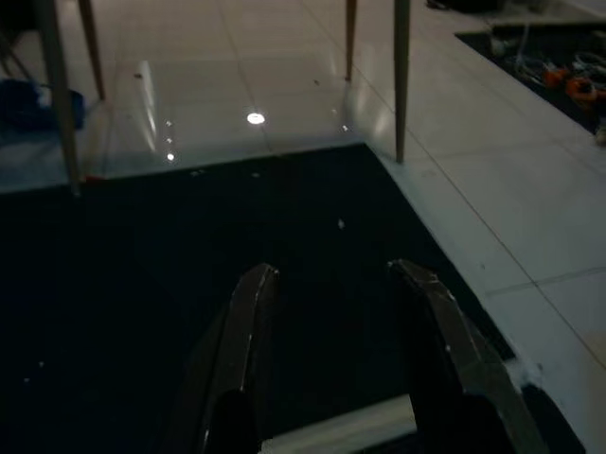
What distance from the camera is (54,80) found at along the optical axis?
3.195 feet

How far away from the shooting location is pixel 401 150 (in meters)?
1.346

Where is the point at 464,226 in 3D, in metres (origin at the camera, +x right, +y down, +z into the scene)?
(0.475, 0.005, 1.170)

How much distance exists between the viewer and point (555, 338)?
3.044 feet

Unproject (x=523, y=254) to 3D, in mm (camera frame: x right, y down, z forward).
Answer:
(615, 85, 1102)

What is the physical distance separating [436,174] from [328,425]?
900 mm

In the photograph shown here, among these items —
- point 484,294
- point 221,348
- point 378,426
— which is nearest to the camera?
point 221,348

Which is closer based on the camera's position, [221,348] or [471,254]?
[221,348]

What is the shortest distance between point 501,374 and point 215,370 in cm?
5.1

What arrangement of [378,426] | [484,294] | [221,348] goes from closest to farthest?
[221,348] → [378,426] → [484,294]

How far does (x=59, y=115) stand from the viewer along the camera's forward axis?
3.380ft

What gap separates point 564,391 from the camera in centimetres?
84.3

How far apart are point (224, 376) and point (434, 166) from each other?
1.400 metres

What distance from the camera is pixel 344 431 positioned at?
0.773 meters

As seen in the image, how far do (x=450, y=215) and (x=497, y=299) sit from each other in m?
0.306

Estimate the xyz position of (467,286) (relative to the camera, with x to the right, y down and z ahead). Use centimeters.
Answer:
(42.1, 16.1, 101.8)

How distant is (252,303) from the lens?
0.086m

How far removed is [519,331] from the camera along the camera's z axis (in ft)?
3.069

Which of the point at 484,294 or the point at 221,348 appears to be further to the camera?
the point at 484,294

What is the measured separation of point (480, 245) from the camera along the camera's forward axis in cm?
112.0

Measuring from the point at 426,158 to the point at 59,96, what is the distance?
1.149 metres

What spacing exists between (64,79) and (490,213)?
1261 millimetres
